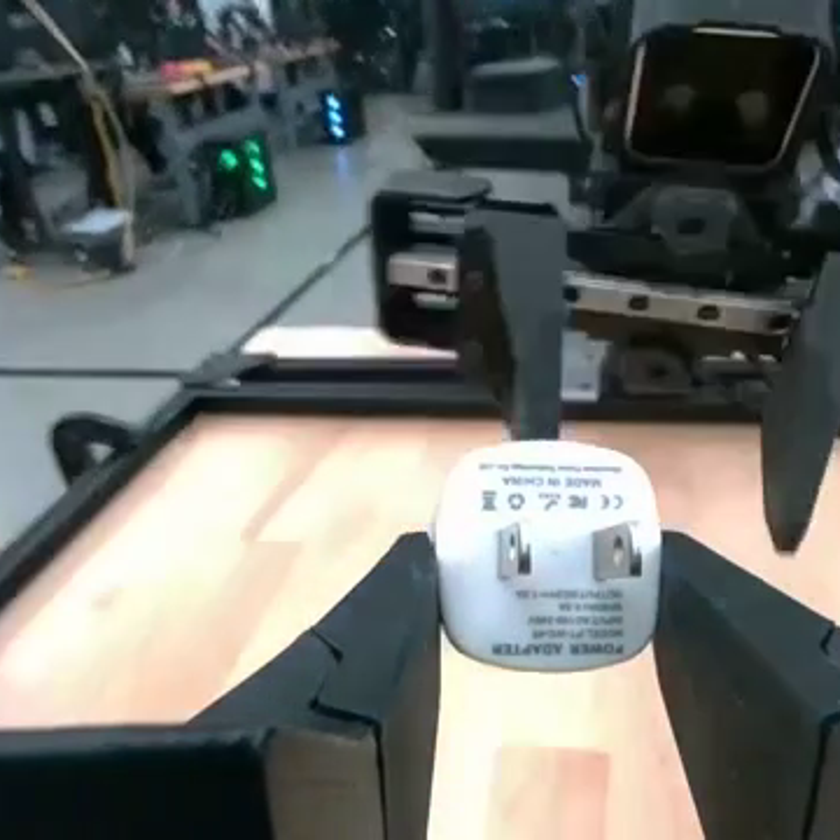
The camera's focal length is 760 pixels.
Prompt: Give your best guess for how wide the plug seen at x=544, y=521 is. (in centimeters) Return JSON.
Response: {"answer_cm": 2.8}

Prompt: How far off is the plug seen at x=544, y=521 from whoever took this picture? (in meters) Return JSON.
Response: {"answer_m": 0.092}

